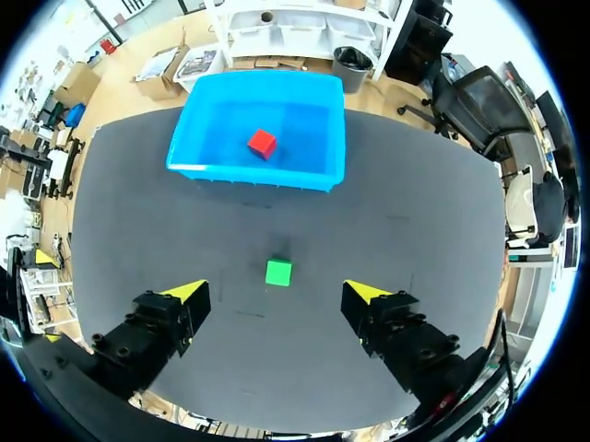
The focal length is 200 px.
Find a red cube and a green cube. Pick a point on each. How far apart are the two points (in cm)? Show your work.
Red cube: at (263, 142), depth ≈ 25.3 cm
Green cube: at (278, 271), depth ≈ 23.5 cm
Difference across the image ≈ 17.1 cm
Depth difference = 25.3 - 23.5 = 1.8 cm
Total distance = sqrt(difference across the image^2 + depth difference^2) = sqrt(17.1^2 + 1.8^2) = 17.2 cm
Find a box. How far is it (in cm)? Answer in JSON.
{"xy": [340, 129], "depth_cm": 20.9}
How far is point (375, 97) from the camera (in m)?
1.073
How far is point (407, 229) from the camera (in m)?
0.260
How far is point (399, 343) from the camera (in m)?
0.055
